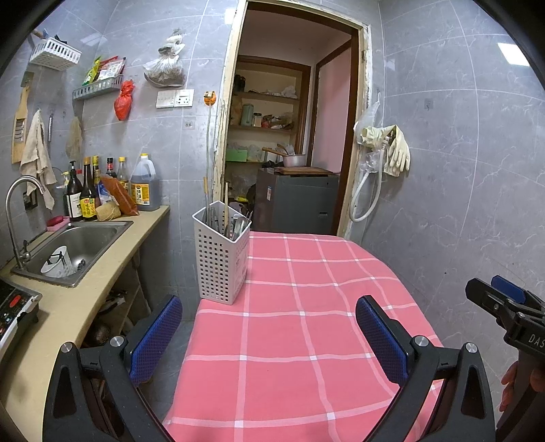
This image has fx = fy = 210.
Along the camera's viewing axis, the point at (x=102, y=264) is 401 millimetres out.
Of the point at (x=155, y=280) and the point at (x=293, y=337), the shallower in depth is the point at (x=293, y=337).
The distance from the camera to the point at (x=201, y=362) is 246 millimetres.
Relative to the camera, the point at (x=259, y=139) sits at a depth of 2104 millimetres.
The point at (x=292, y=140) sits 2142 millimetres from the camera.
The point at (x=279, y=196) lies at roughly 1375 millimetres from the camera.
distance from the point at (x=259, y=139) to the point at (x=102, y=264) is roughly 2063 millimetres
